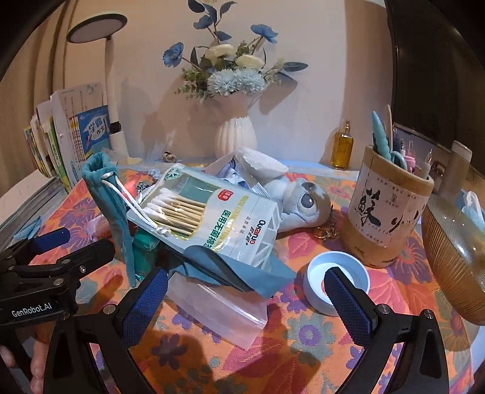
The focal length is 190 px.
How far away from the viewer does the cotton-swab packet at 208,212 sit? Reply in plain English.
The camera depth at the cotton-swab packet at 208,212 is 16.8 cm.

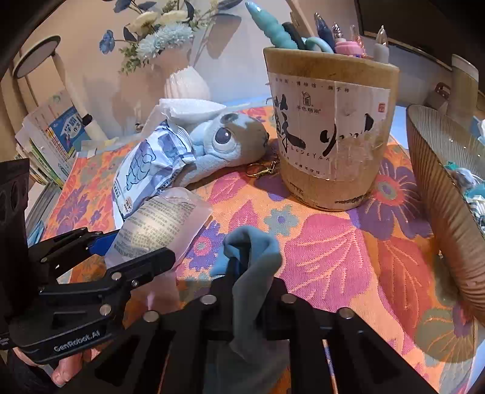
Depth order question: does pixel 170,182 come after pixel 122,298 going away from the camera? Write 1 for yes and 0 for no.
1

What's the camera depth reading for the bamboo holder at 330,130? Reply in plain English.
The bamboo holder at 330,130 sits 9.3 cm from the camera.

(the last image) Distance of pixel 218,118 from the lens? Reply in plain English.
The range from the camera to pixel 218,118 is 18.2 cm.

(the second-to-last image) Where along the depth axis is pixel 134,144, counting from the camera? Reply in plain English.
The distance from the camera to pixel 134,144 comes out to 48.5 cm.

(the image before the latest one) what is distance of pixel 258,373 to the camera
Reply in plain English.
The depth of pixel 258,373 is 10.4 cm.

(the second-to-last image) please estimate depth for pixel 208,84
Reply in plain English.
The z-distance from the camera to pixel 208,84 is 28.0 cm.

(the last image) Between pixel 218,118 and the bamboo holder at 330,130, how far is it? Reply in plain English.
Straight-line distance, the bamboo holder at 330,130 to pixel 218,118: 13.0 cm.

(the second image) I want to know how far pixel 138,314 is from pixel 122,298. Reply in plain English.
Taking depth into account, pixel 138,314 and pixel 122,298 are 6.2 cm apart.

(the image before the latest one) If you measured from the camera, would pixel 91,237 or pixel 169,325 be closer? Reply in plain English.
In the depth comparison of pixel 91,237 and pixel 169,325, the closer one is pixel 169,325.

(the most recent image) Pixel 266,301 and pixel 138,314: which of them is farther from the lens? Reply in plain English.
Out of pixel 266,301 and pixel 138,314, the one further from the camera is pixel 138,314.

